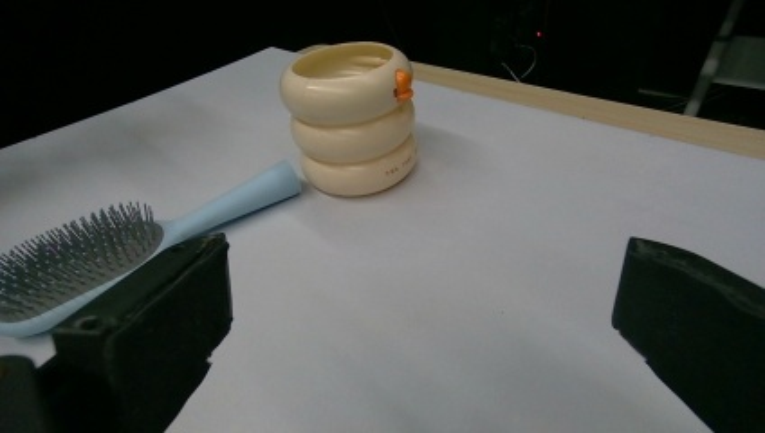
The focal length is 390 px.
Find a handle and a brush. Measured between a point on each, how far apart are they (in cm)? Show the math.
Handle: pixel (271, 186), depth ≈ 31.8 cm
Brush: pixel (67, 264), depth ≈ 27.2 cm
Difference across the image ≈ 14.3 cm
Depth difference = 31.8 - 27.2 = 4.6 cm
Total distance = √(difference across the image² + depth difference²) = √(14.3² + 4.6²) = 15.0 cm
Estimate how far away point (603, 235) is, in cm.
25.9
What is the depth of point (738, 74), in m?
1.262
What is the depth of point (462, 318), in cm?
22.5
